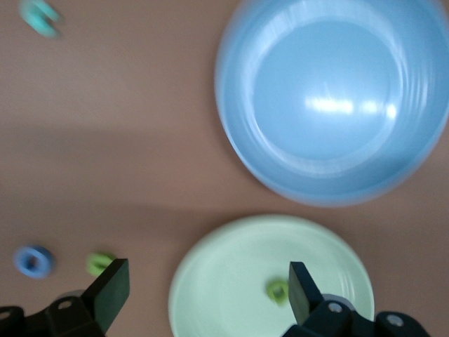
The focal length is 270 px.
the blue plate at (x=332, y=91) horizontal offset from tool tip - Right by 10.5cm
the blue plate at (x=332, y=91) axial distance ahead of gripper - 8.9cm
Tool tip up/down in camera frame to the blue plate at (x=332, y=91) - Up
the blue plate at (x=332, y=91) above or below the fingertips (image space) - Above
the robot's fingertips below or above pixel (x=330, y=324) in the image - Above
